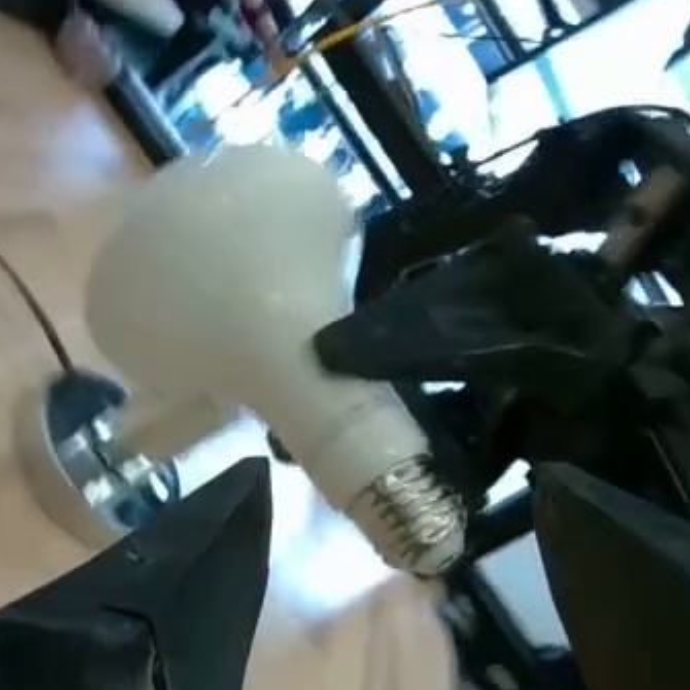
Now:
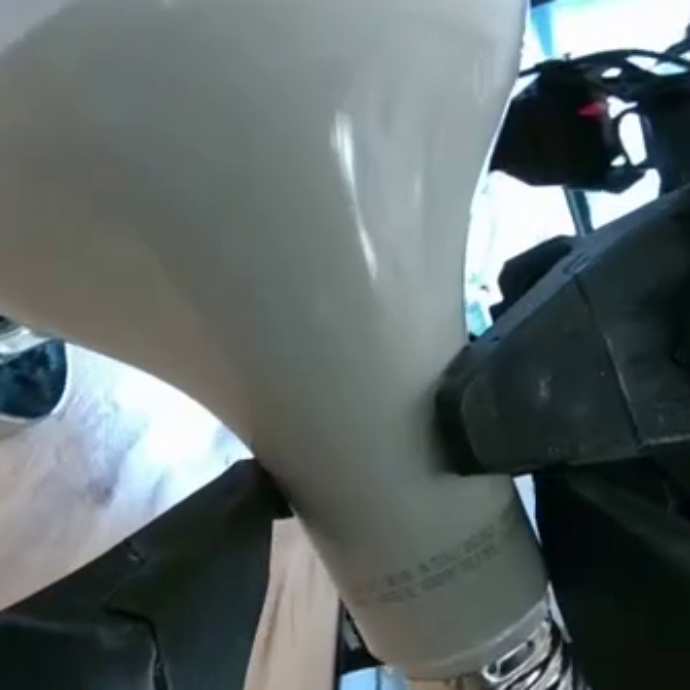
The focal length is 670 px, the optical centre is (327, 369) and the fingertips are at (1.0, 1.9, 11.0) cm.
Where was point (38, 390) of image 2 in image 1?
[163, 506]
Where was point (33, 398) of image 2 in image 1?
[160, 512]
